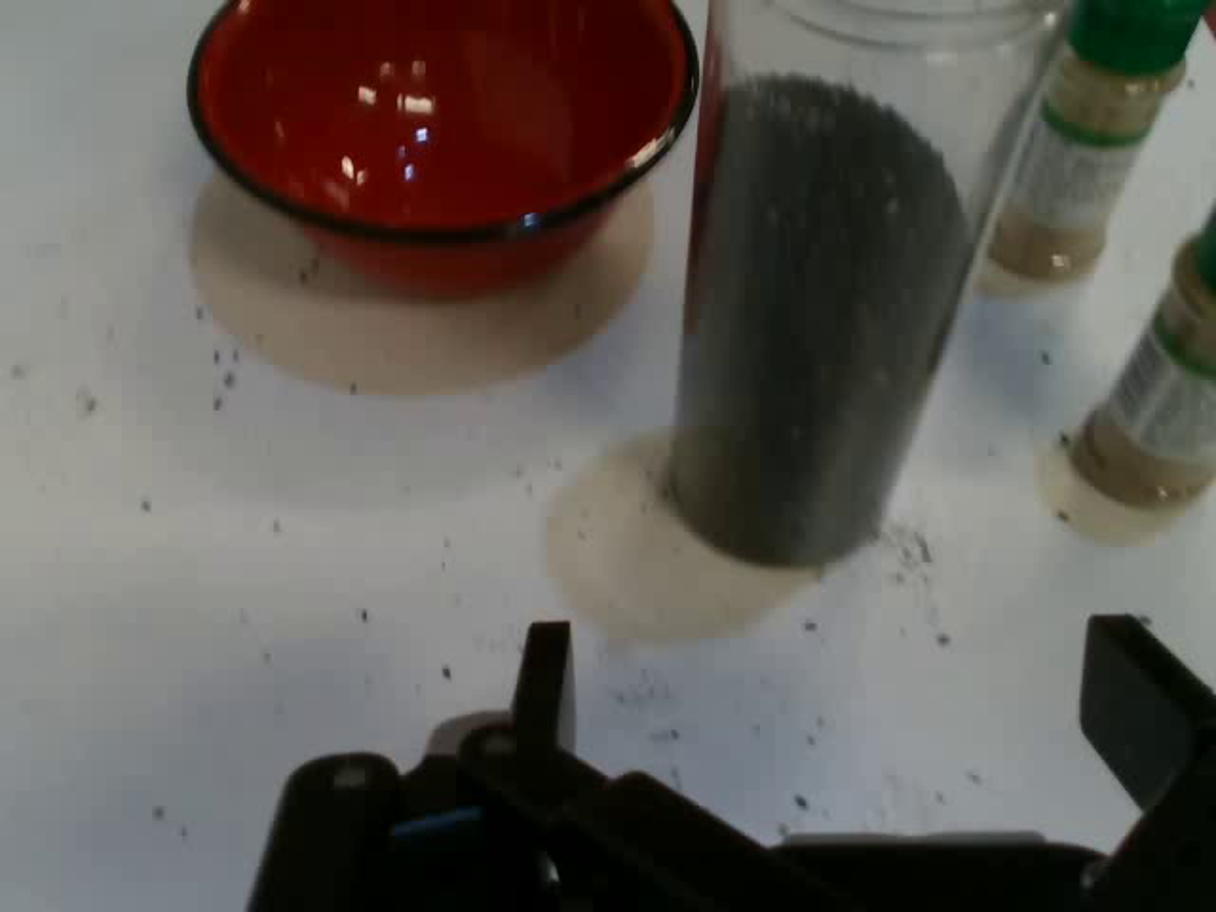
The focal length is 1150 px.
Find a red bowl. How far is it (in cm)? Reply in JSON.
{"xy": [449, 143], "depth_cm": 41.4}
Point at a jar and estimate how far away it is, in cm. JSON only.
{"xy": [863, 124], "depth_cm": 19.9}
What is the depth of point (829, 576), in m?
0.318
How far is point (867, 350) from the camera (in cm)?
24.5
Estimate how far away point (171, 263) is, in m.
0.389
